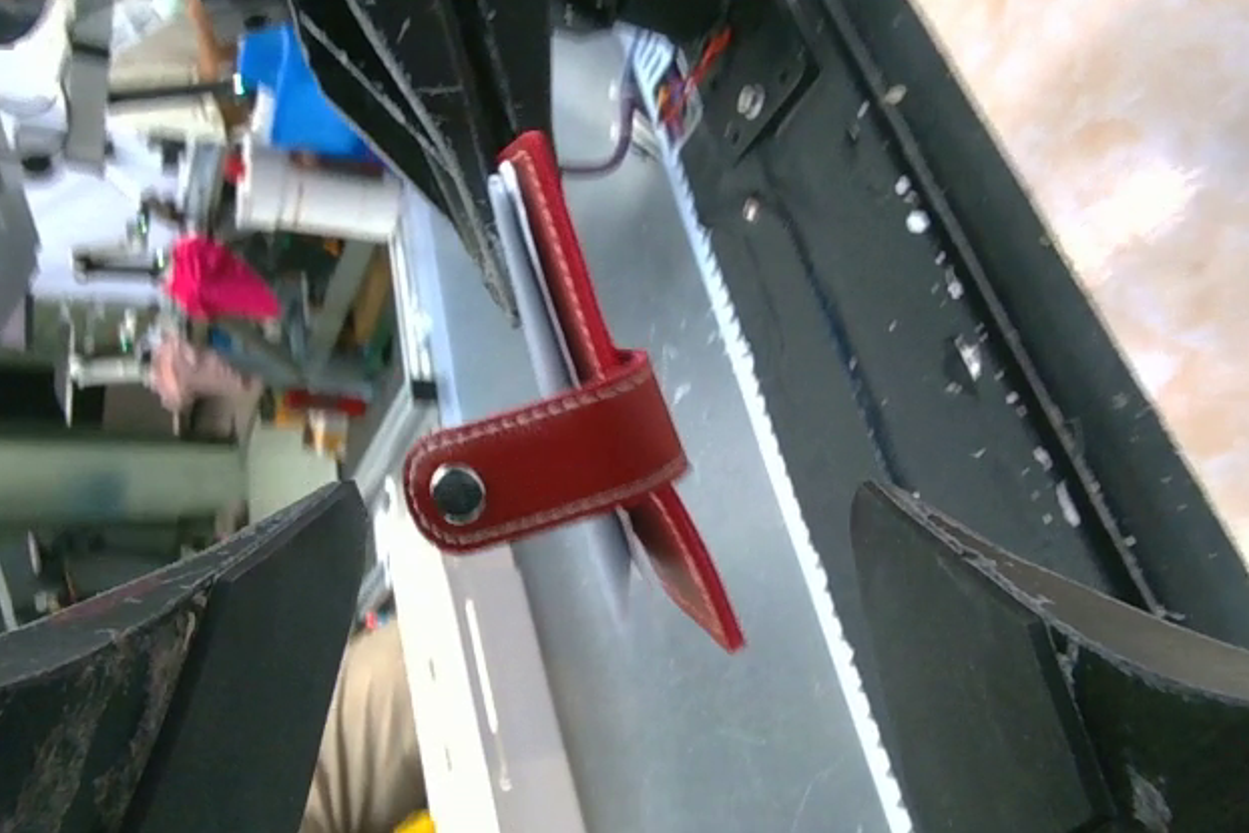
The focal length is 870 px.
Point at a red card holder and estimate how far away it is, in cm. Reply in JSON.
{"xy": [569, 460], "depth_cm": 14.0}
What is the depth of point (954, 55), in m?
0.341
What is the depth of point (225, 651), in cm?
9.5
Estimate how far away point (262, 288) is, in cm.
282.4
